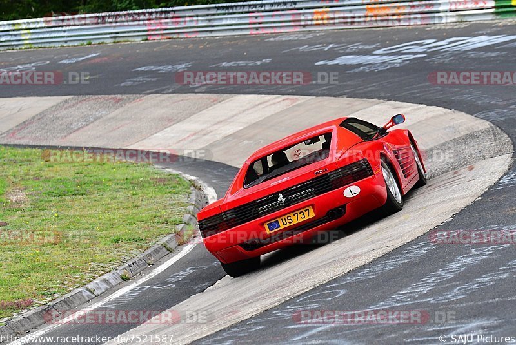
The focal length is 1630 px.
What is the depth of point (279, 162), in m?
18.44
